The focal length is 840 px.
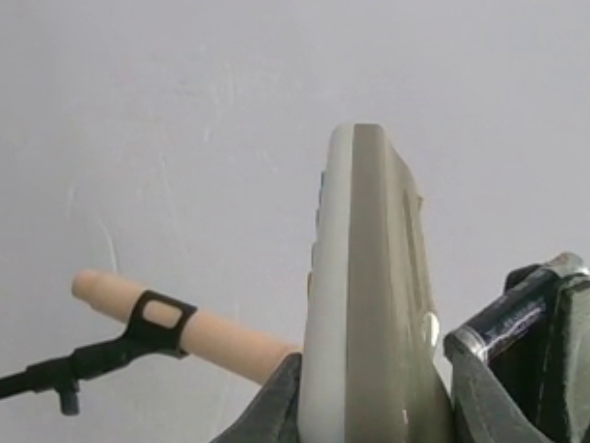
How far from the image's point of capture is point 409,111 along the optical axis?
92.3 centimetres

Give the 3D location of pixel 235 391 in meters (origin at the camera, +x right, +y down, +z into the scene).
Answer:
(-0.060, 0.175, 0.859)

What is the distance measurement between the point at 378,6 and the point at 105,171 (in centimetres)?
35.0

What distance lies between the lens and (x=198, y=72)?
928 mm

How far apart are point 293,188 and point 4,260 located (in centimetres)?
30.0

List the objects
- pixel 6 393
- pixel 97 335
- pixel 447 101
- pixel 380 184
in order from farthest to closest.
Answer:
1. pixel 447 101
2. pixel 97 335
3. pixel 6 393
4. pixel 380 184

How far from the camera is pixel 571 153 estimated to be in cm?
91.5

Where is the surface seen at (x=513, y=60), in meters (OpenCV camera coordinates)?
(0.250, -0.183, 0.938)

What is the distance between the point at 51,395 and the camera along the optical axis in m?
0.850

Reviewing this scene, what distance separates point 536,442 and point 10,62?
0.906 metres

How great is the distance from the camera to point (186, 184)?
90.2 centimetres

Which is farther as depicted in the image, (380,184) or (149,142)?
(149,142)

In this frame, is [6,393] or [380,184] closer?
[380,184]

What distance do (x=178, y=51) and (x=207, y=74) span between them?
0.040m

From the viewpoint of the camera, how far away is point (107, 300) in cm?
65.8

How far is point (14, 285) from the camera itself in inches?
34.35

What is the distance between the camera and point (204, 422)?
85.1cm

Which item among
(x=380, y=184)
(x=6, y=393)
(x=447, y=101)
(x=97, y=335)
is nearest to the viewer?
(x=380, y=184)

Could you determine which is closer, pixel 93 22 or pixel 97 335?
pixel 97 335

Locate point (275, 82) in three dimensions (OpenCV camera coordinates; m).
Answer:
(-0.018, -0.151, 0.928)

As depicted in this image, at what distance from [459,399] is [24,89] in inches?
34.24

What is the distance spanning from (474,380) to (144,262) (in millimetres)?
777

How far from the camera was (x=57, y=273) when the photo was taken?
2.876 ft
